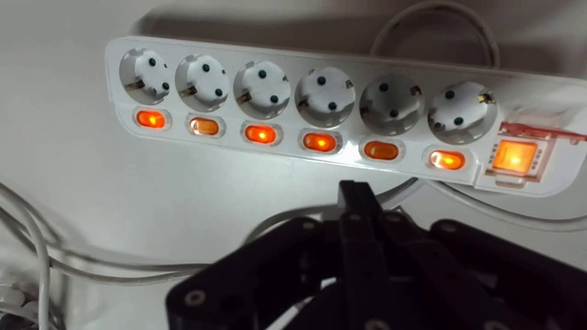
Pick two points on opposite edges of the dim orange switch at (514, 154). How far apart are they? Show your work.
Physical size ≈ 1.9 cm
Edges: (512, 170), (517, 141)
Size in pixels = √((517 - 512)² + (170 - 141)²) = 29 px
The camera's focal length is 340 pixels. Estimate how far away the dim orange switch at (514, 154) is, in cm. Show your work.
Distance = focal length × physical size / size in pixels = 340 × 1.9 / 29 = 22.3 cm
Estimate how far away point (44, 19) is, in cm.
26.9
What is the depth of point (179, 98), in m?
0.234
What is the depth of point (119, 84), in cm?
23.9
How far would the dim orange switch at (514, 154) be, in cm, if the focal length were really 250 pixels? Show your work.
Distance = focal length × physical size / size in pixels = 250 × 1.9 / 29 = 16.4 cm
